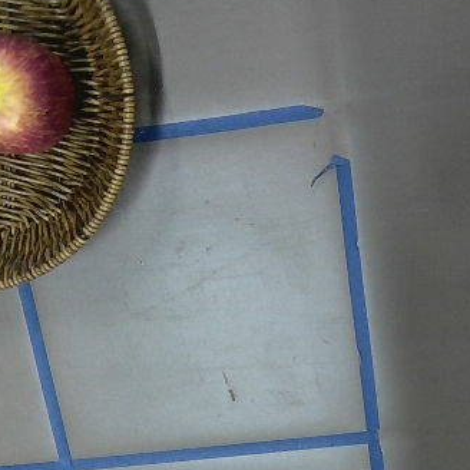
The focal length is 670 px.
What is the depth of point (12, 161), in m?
0.45
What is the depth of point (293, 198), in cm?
45.4
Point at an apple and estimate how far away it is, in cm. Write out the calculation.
Pixel: (9, 85)
Edge pixels: (5, 152), (18, 35)
Apparent size = sqrt((18 - 5)^2 + (152 - 35)^2) = 118 px
Actual size: about 6.8 cm
Distance = focal length * actual size / apparent size = 670 * 6.8 / 118 = 38.6 cm
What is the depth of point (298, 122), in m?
0.44
